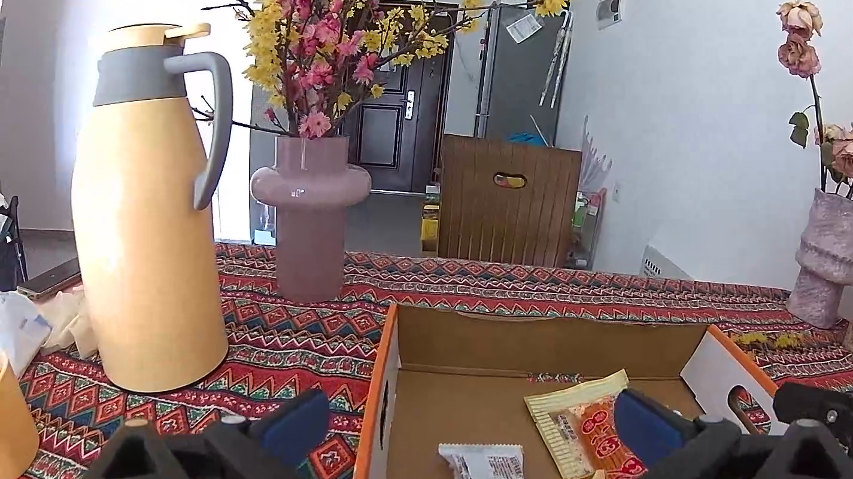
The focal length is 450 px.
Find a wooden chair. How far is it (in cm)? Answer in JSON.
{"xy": [509, 201], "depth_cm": 124.9}
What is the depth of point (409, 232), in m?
3.51
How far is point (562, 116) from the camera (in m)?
2.90
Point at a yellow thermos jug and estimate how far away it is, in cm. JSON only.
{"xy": [150, 219], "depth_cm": 27.7}
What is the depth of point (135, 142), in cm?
25.4
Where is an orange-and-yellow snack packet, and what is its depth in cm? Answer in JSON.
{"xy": [590, 429], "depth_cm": 34.1}
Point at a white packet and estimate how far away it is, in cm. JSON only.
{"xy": [482, 473], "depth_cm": 28.4}
